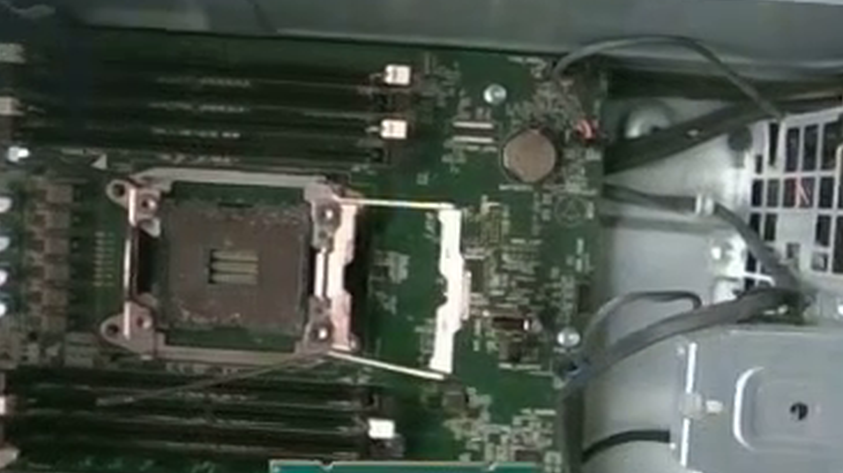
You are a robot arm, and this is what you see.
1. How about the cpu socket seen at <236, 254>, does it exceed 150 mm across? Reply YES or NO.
NO
